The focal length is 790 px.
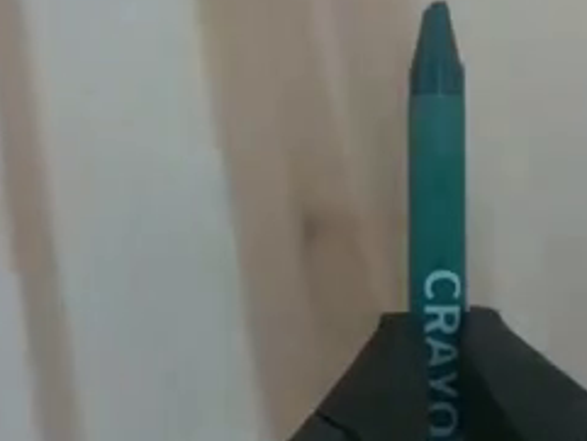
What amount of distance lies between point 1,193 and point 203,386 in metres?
0.053

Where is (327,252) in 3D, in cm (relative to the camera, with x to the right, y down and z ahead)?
(0.6, 0.5, 13.6)

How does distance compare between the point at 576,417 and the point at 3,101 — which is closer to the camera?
the point at 576,417

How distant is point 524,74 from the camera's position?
12.7 centimetres

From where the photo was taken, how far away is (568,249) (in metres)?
0.125

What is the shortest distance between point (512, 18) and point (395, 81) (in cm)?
2.2

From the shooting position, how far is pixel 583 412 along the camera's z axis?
0.073 metres

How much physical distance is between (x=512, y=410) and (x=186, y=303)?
80 mm

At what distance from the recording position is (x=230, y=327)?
141 millimetres

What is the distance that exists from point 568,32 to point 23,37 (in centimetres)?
9.9

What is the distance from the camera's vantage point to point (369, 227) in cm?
13.4

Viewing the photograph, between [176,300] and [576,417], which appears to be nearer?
[576,417]

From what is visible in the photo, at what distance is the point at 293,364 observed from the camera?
5.42 inches

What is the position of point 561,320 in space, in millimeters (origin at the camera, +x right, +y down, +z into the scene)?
(44, 16, 126)

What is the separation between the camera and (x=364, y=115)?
135mm

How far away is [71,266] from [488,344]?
0.280ft

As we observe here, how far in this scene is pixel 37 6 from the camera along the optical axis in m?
0.151

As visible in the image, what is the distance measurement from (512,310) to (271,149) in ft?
0.162

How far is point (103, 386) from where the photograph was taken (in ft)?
0.483

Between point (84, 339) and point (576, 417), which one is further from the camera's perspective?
point (84, 339)

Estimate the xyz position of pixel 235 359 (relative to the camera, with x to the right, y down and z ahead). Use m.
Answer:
(-0.010, 0.024, 0.140)
